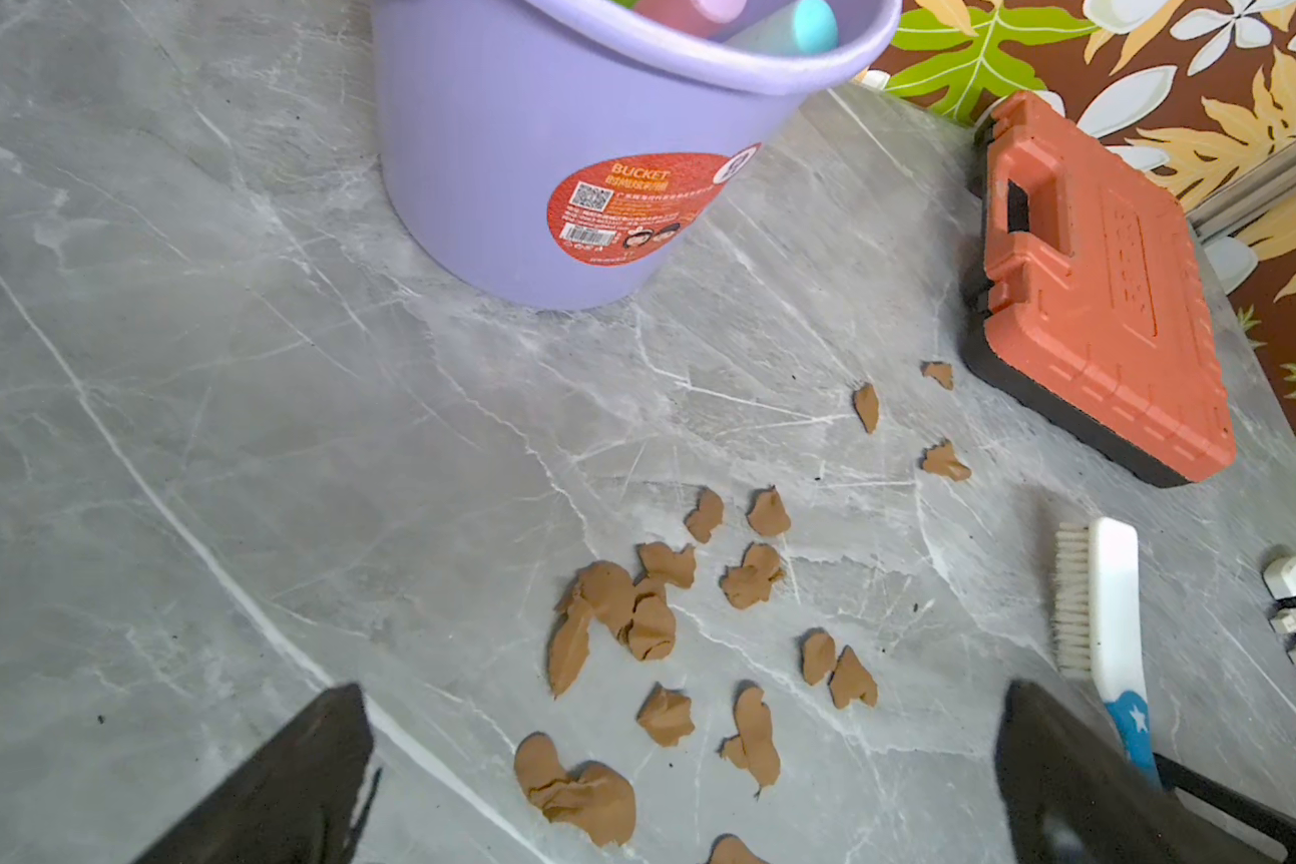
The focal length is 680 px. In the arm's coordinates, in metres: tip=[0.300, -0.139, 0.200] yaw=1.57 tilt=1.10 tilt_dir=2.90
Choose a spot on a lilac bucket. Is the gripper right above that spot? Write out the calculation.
Lilac bucket: pixel (511, 169)
Where the gripper would land: (451, 784)
Error right in the image ≈ -0.027 m, after correcting for the viewing angle (in raw pixels, the point is right of the landing spot)
Error up in the image ≈ 0.175 m
Image right, in the arm's axes = (cos(yaw), sin(yaw)) = (cos(1.57), sin(1.57)) = (0.001, 1.000)
Image up, in the arm's axes = (-sin(yaw), cos(yaw)) = (-1.000, 0.001)
Move = error right × image right + error up × image up = -0.027 × (0.001, 1.000) + 0.175 × (-1.000, 0.001) = (-0.175, -0.027) m
New position = tip + move = (0.300, -0.139) + (-0.175, -0.027) = (0.125, -0.166) m
Length of the move = √((-0.175)² + (-0.027)²) = 0.177 m
Lined up (within 0.02 m)? 0.177 ≥ 0.02, so no
